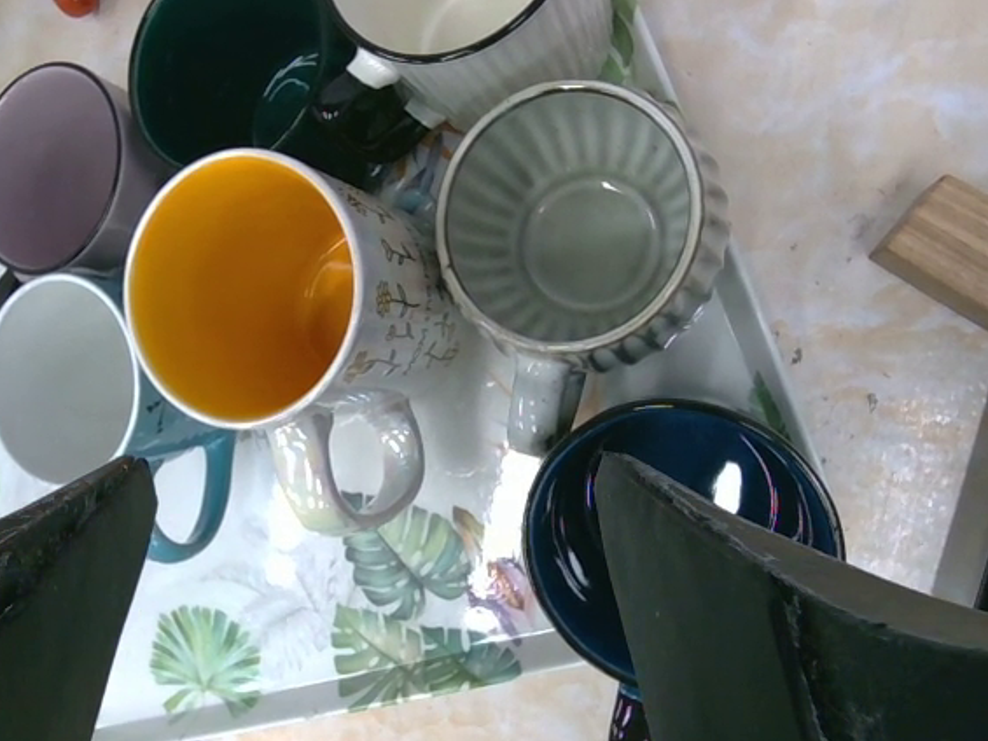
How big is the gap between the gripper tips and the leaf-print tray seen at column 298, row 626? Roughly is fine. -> 0.25 meters
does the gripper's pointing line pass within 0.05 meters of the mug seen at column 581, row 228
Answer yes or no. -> no
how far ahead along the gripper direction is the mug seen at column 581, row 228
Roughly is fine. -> 0.16 meters
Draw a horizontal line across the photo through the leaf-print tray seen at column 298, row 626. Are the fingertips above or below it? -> above
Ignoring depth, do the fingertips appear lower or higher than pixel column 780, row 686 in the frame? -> higher
